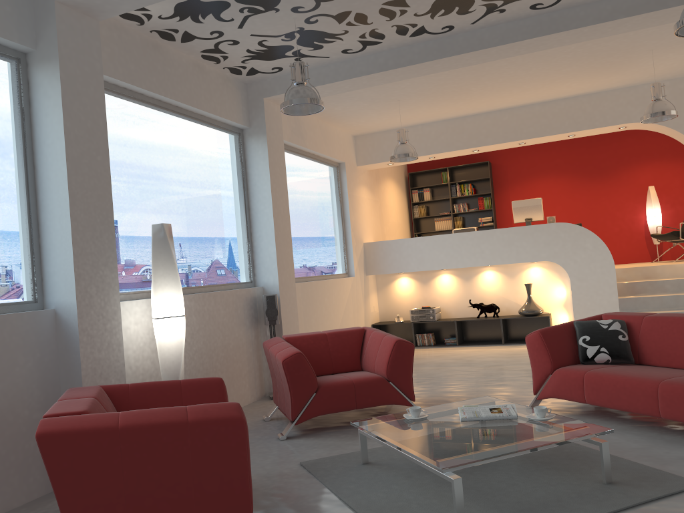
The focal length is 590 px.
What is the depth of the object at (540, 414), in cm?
360.1
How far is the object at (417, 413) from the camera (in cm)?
386.7
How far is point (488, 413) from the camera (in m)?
3.776
